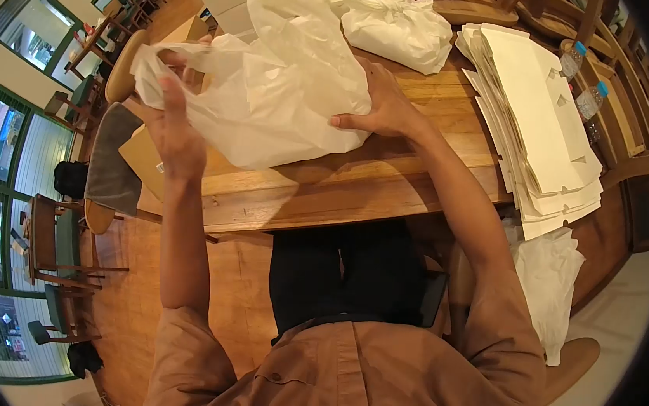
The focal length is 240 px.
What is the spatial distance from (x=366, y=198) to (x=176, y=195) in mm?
272

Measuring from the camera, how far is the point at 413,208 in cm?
35.8

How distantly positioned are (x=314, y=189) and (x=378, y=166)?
4.37 inches

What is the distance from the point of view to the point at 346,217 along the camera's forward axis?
14.70 inches

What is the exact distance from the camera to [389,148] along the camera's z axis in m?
0.379

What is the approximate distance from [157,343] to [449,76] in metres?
0.672

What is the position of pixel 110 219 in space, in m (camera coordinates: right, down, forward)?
(-0.688, 0.066, 0.545)

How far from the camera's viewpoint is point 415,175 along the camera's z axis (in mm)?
367

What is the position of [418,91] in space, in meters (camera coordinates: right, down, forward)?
(0.183, -0.208, 0.396)

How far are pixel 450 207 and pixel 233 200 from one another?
359 millimetres

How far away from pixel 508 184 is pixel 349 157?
0.288m

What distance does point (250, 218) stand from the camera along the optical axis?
1.305 ft

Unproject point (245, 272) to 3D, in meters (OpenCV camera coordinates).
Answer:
(-0.394, 0.357, 1.140)

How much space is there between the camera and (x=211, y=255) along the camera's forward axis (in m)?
1.191

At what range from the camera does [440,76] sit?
391 mm

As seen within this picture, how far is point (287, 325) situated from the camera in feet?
1.851

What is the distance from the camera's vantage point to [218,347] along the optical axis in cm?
26.1

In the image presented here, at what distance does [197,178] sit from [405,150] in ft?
1.032
